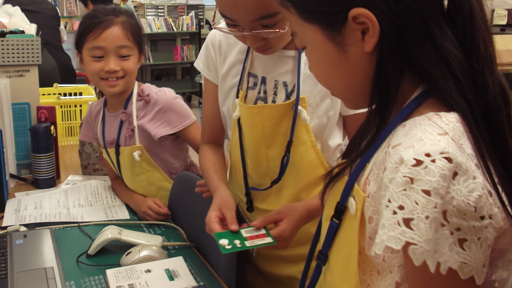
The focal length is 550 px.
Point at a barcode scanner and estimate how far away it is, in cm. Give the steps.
Pixel: (123, 238)
Endpoints: (93, 240), (161, 236)
Apparent size = sqrt((161 - 93)^2 + (240 - 236)^2) = 68 px
Physical size: about 13.9 cm
Distance = focal length * physical size / apparent size = 550 * 13.9 / 68 = 112.4 cm
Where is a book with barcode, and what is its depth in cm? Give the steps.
Pixel: (150, 281)
Endpoints: (108, 287), (191, 275)
Apparent size = sqrt((191 - 108)^2 + (287 - 275)^2) = 84 px
Physical size: about 15.2 cm
Distance = focal length * physical size / apparent size = 550 * 15.2 / 84 = 99.5 cm
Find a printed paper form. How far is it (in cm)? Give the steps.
Pixel: (67, 205)
Endpoints: (5, 211), (120, 200)
Apparent size = sqrt((120 - 5)^2 + (211 - 200)^2) = 116 px
Physical size: about 28.6 cm
Distance = focal length * physical size / apparent size = 550 * 28.6 / 116 = 135.6 cm
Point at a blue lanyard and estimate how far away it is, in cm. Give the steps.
Pixel: (288, 143)
Endpoints: (253, 211), (300, 49)
Apparent size = sqrt((300 - 253)^2 + (211 - 49)^2) = 169 px
Physical size: about 34.2 cm
Distance = focal length * physical size / apparent size = 550 * 34.2 / 169 = 111.3 cm
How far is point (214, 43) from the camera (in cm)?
124.4
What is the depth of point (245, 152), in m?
1.177
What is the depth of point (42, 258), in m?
1.082
